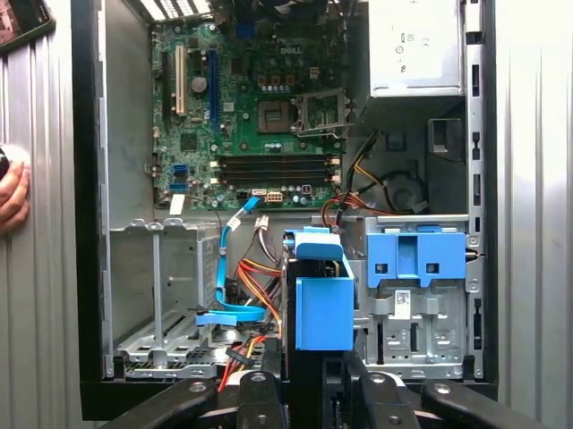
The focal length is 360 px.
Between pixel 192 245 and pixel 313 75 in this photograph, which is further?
pixel 192 245

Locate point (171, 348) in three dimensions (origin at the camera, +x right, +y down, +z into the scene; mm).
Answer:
(-107, 121, 329)

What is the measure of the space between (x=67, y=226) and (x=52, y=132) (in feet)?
0.432

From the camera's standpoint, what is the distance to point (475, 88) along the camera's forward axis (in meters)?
0.295

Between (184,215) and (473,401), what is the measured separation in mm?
411

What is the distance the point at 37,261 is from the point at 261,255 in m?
0.315

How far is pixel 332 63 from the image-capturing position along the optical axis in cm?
44.4

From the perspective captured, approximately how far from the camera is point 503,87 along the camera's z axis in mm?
455

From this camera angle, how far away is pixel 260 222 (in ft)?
1.495

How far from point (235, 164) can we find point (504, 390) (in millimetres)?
459

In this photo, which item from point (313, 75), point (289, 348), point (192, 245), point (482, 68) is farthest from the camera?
point (192, 245)

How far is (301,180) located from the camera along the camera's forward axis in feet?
1.466

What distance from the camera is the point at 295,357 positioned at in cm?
12.4

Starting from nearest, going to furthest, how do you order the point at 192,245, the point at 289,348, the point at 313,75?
the point at 289,348 < the point at 313,75 < the point at 192,245

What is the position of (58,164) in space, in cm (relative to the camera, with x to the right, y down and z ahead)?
(-31.5, -7.5, 48.4)

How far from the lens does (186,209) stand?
459mm

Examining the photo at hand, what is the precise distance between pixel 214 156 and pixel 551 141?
433 millimetres

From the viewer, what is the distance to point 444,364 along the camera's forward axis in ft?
0.991

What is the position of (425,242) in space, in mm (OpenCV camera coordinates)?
(116, 20, 295)

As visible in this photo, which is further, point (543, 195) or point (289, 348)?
point (543, 195)

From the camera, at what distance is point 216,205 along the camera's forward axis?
455 mm

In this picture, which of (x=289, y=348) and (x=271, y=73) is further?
(x=271, y=73)

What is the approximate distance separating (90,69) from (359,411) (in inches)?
13.02
